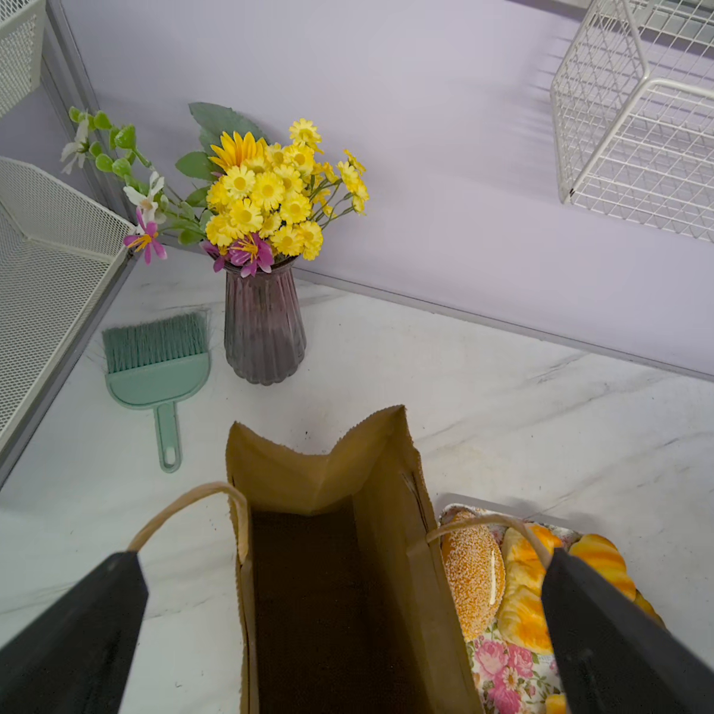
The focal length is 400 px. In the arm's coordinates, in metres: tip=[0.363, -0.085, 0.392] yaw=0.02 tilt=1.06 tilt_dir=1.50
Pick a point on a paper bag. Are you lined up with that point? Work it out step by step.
Paper bag: at (350, 626)
Going straight down, the gripper lands at: (300, 623)
Offset right in the picture ≈ 0.049 m
Offset up in the picture ≈ -0.003 m
Picture right, in the arm's axes = (cos(yaw), sin(yaw)) = (cos(0.02), sin(0.02)) = (1.000, 0.020)
Picture up, in the arm's axes = (-sin(yaw), cos(yaw)) = (-0.020, 1.000)
Move = offset right · picture right + offset up · picture up = 0.049 · (1.000, 0.020) + (-0.003) · (-0.020, 1.000) = (0.049, -0.002) m
New position = tip + move = (0.363, -0.085) + (0.049, -0.002) = (0.412, -0.087) m
Length of the move = √(0.049² + (-0.002)²) = 0.049 m
Lined up (within 0.02 m)? 0.049 ≥ 0.02, so no
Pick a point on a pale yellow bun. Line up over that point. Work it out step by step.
Pale yellow bun: at (473, 561)
Going straight down, the gripper lands at: (300, 623)
Offset right in the picture ≈ 0.169 m
Offset up in the picture ≈ 0.048 m
Picture right, in the arm's axes = (cos(yaw), sin(yaw)) = (cos(0.02), sin(0.02)) = (1.000, 0.020)
Picture up, in the arm's axes = (-sin(yaw), cos(yaw)) = (-0.020, 1.000)
Move = offset right · picture right + offset up · picture up = 0.169 · (1.000, 0.020) + 0.048 · (-0.020, 1.000) = (0.168, 0.051) m
New position = tip + move = (0.363, -0.085) + (0.168, 0.051) = (0.531, -0.034) m
Length of the move = √(0.168² + 0.051²) = 0.176 m
Lined up already (within 0.02 m)? 0.176 ≥ 0.02, so no
